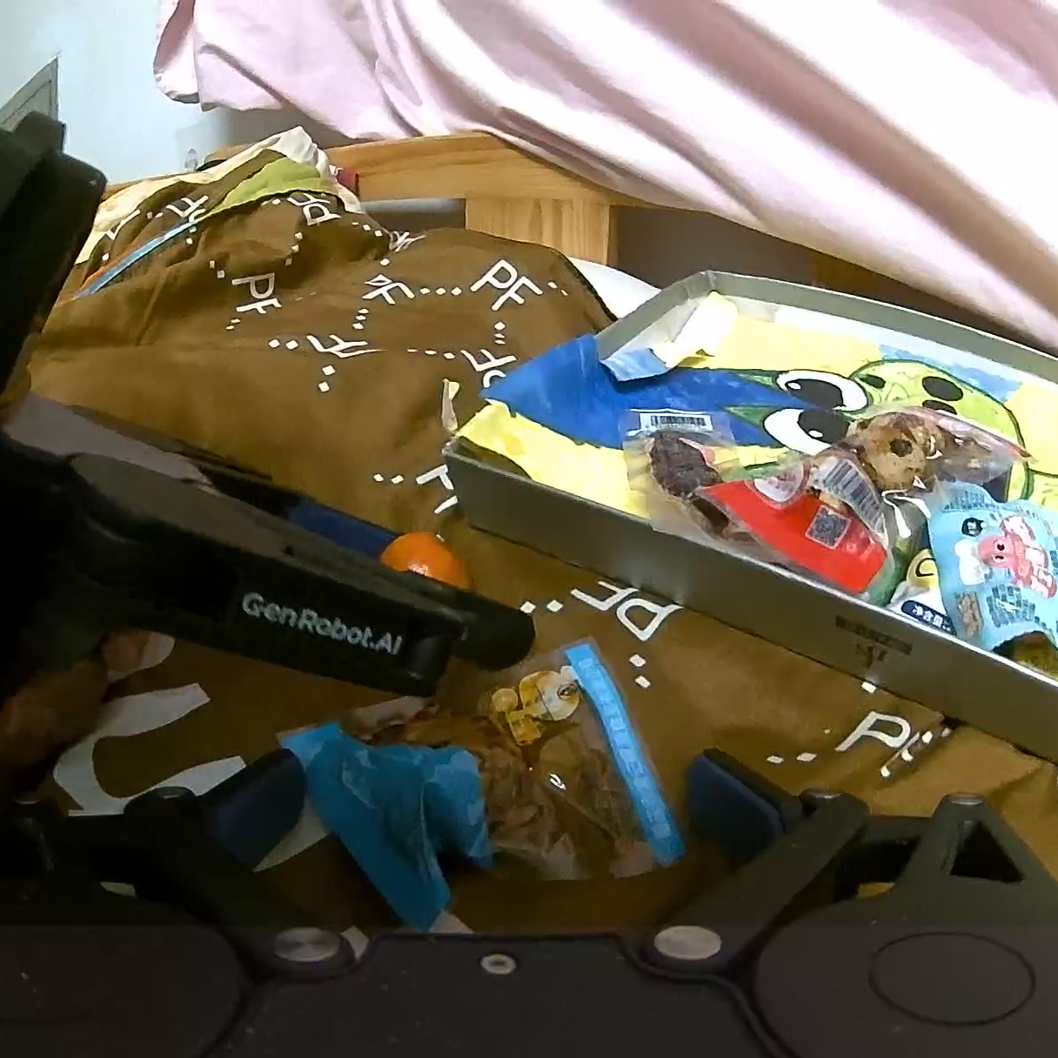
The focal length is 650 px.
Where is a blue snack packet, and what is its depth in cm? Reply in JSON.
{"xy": [1005, 559], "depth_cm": 15.9}
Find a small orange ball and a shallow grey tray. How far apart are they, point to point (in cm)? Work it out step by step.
Small orange ball: pixel (420, 552), depth ≈ 20.7 cm
Shallow grey tray: pixel (961, 681), depth ≈ 14.6 cm
Difference in the image plane ≈ 15.7 cm
Depth difference = 20.7 - 14.6 = 6.1 cm
Total distance = sqrt(difference in the image plane^2 + depth difference^2) = sqrt(15.7^2 + 6.1^2) = 16.8 cm
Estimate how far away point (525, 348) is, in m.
0.32
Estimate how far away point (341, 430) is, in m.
0.26
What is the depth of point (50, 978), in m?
0.04
